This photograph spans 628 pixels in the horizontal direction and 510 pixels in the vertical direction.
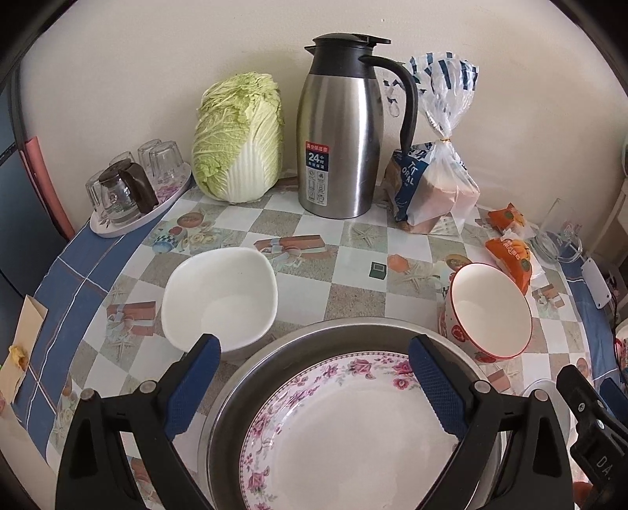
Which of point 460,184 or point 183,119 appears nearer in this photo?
point 460,184

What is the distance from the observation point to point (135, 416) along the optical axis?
0.160 feet

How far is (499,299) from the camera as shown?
0.219m

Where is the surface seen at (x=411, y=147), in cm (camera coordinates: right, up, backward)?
(14.2, 17.6, -29.3)

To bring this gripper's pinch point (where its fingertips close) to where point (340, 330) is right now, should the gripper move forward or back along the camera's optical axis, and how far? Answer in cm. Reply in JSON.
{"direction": "forward", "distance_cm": 4.9}

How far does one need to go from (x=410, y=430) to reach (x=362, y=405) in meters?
0.048

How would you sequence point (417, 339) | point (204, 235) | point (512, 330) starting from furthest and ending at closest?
point (204, 235) → point (512, 330) → point (417, 339)

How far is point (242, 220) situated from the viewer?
1.147 feet

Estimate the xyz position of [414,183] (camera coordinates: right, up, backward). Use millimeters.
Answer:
(132, 113, -279)

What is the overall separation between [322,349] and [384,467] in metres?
0.111

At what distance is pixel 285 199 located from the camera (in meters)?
0.391

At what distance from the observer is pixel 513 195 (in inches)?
14.38

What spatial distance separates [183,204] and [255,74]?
25.7 centimetres

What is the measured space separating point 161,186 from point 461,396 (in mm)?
560

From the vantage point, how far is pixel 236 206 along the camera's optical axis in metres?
0.377

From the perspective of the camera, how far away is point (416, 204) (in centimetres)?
28.5

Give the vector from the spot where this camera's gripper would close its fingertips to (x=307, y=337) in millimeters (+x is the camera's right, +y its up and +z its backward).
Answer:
(-4, -16, -45)

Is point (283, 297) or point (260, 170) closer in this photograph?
point (283, 297)

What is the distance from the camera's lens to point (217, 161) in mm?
289

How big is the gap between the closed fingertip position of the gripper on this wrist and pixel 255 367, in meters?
0.060

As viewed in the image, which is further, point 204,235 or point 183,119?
point 183,119

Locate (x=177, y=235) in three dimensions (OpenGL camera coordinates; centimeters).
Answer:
(-21.1, 5.4, -33.1)

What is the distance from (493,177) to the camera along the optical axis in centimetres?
35.7

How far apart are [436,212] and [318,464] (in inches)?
12.24

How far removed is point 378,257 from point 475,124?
0.319m

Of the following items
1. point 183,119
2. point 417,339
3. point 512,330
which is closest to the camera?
point 417,339

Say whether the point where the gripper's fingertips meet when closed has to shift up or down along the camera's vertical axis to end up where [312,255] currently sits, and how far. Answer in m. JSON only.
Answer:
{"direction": "up", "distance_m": 0.052}
